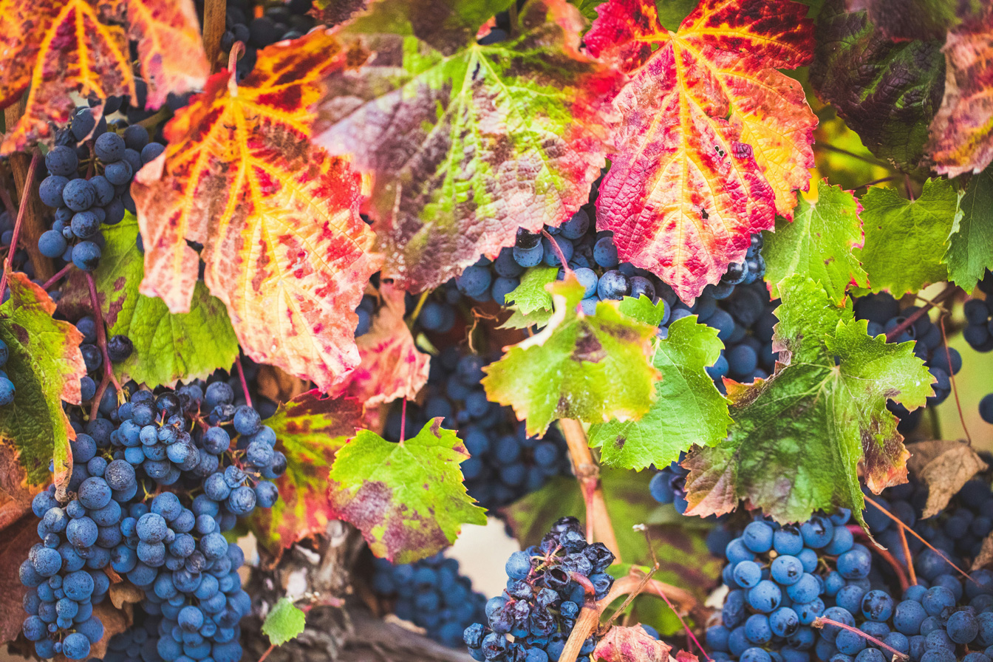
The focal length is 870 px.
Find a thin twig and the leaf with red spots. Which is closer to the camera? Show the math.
Thin twig: pixel (590, 486), depth ≈ 41.1 cm
Leaf with red spots: pixel (262, 214), depth ≈ 33.9 cm
Depths: 33.9 < 41.1
Answer: leaf with red spots
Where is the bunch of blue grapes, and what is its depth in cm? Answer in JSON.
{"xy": [482, 433], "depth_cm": 46.8}
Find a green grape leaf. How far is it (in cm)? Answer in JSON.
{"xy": [813, 417], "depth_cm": 37.4}
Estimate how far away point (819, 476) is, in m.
0.377
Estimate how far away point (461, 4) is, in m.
0.302
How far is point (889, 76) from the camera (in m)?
0.342
